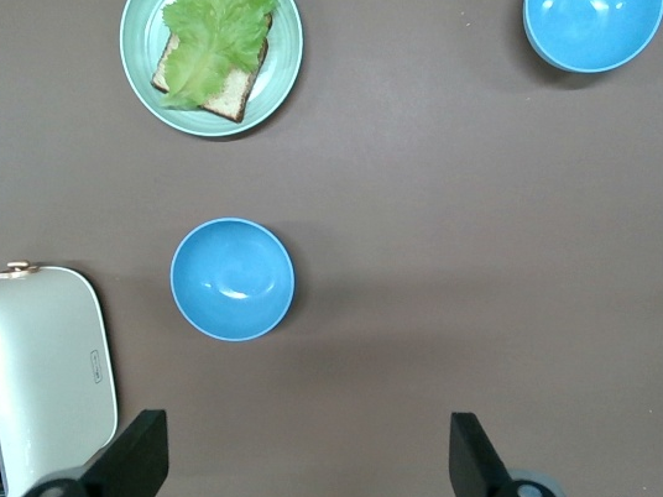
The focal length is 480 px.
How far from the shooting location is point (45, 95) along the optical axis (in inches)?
21.97

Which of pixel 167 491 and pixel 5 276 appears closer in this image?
pixel 5 276

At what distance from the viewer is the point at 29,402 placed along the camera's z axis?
1.449ft

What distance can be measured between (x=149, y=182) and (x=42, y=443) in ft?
0.946

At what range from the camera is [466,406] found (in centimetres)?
57.5

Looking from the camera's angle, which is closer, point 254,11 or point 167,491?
point 254,11

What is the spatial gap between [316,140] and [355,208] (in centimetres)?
9.0

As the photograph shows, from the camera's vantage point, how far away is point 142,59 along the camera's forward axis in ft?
1.748

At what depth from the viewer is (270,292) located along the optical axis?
1.813 feet

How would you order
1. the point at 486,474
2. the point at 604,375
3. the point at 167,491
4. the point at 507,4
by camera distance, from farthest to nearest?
the point at 167,491
the point at 604,375
the point at 507,4
the point at 486,474

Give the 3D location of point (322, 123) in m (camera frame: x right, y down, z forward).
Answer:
(-0.010, -0.142, 0.541)

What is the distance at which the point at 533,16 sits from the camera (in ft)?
1.629

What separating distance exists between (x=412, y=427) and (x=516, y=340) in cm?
16.3

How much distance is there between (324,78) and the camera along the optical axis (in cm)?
53.5

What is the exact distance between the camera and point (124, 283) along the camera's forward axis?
22.97 inches

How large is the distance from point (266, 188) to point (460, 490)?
0.457 metres

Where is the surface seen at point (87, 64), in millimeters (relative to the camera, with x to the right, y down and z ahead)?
(-281, -212, 550)

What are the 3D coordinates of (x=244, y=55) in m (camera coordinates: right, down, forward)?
(-0.093, -0.206, 0.508)

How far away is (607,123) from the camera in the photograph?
52.0 cm

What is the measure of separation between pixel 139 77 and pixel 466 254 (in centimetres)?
42.0

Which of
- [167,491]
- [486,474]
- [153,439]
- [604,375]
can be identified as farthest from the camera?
[167,491]

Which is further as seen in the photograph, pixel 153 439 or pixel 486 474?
pixel 153 439

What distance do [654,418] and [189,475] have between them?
1.883 feet
